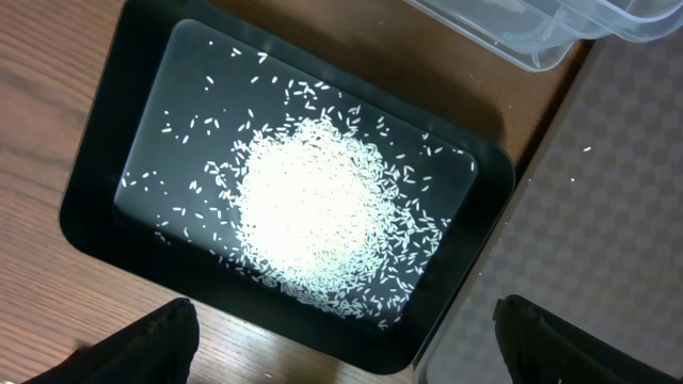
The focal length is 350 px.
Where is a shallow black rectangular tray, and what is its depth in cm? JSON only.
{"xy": [380, 351], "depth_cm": 27.8}
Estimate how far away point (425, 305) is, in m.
0.276
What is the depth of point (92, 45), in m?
0.249
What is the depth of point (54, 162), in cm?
26.7
